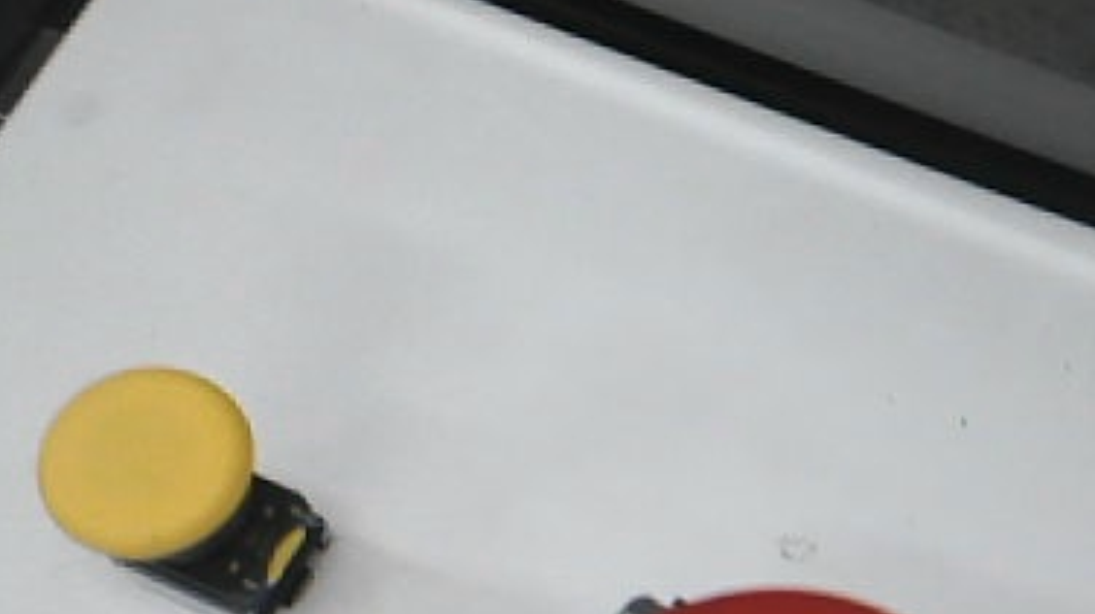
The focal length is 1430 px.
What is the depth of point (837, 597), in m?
0.108
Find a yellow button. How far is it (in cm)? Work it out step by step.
Pixel: (147, 458)
Endpoints: (39, 464), (251, 464)
Span in the image = 251 - 39 = 212 px
Physical span: about 3.8 cm
Depth = focal length * physical span / span in the image = 1430 * 3.8 / 212 = 25.6 cm
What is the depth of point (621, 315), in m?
0.374
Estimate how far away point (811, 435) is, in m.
0.367
